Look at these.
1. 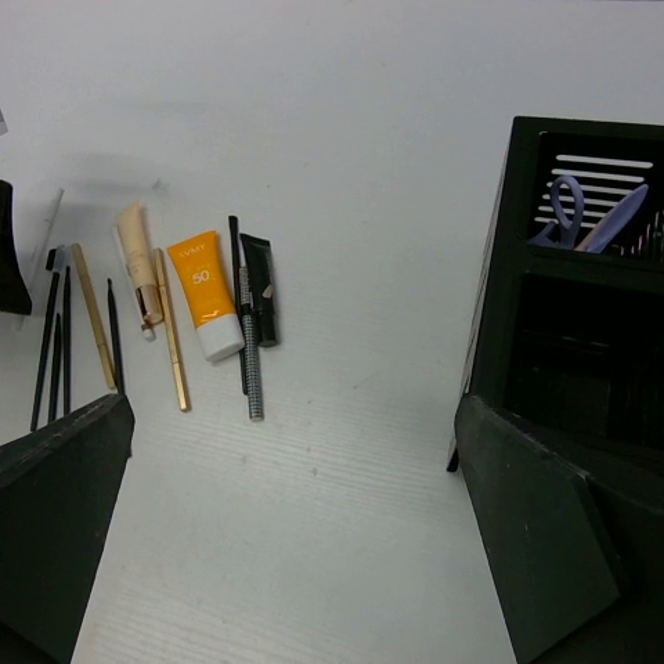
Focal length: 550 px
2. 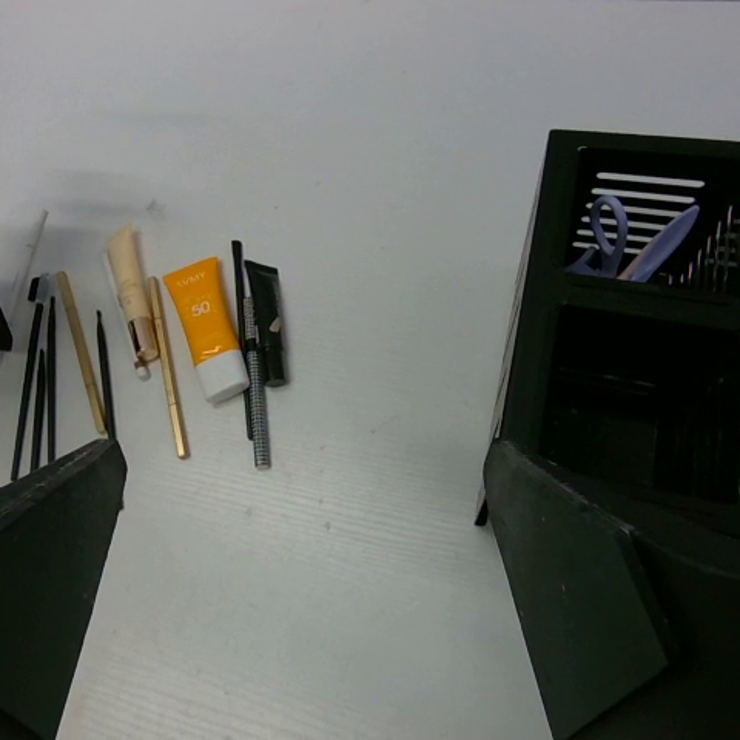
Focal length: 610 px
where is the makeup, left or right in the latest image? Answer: left
